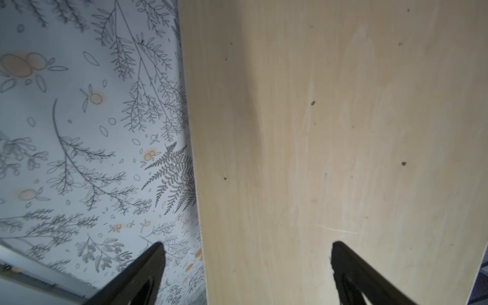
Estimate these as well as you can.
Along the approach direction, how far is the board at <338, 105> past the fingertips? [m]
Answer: about 0.086 m
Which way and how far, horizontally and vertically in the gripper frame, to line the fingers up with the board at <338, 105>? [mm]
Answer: 78 mm right and 55 mm up
